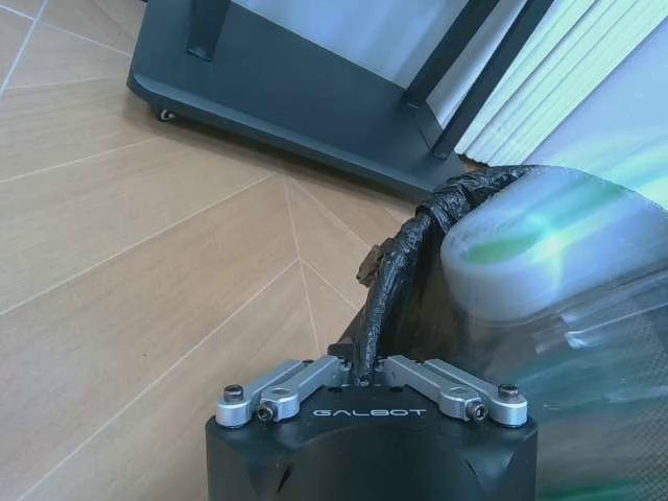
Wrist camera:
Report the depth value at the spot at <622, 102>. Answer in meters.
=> 1.050 m
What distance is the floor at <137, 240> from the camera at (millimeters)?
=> 450 mm
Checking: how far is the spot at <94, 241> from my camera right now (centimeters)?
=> 42.3 cm
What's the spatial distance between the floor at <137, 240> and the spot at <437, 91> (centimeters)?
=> 82.1 cm
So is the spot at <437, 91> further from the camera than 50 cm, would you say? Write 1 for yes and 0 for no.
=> 1
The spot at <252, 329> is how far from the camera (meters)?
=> 0.450 m
